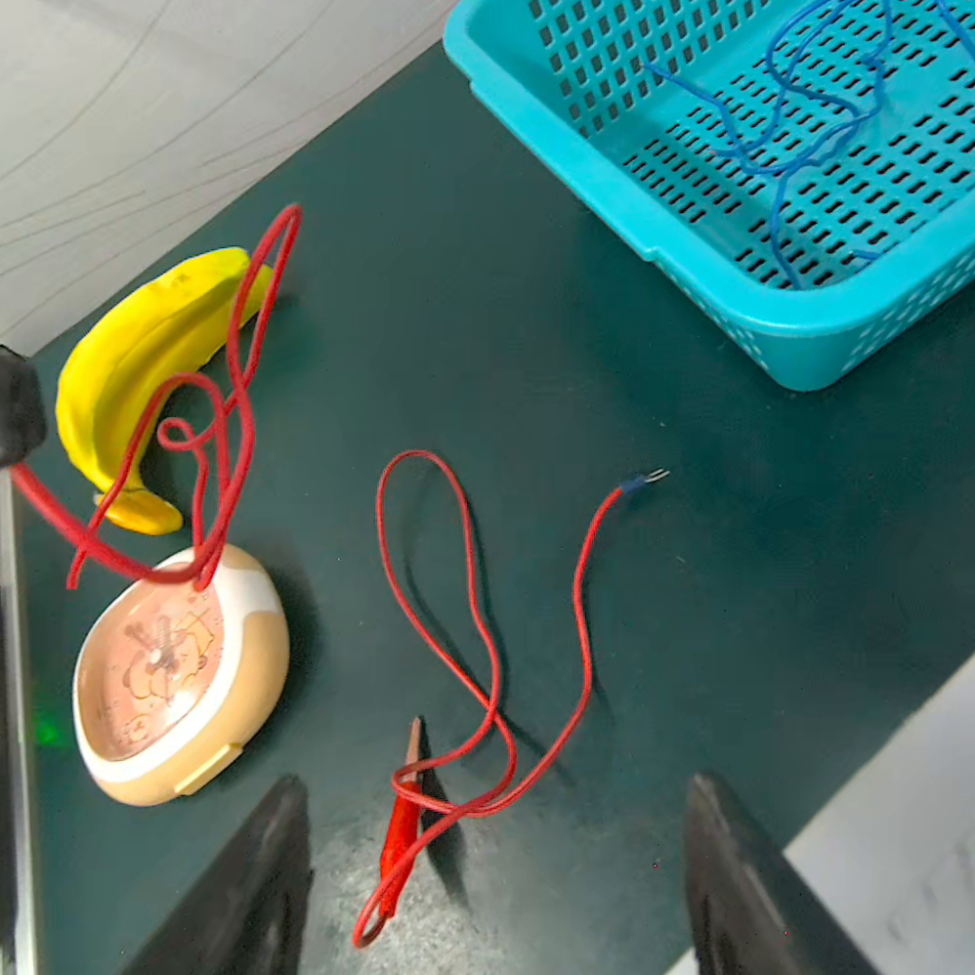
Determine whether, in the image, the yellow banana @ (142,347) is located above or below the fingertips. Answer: above
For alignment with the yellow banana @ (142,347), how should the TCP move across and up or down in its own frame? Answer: left by 21.0 centimeters / down by 4.8 centimeters
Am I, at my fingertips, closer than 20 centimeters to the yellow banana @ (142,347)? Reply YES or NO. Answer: NO
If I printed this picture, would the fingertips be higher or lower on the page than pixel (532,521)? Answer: lower
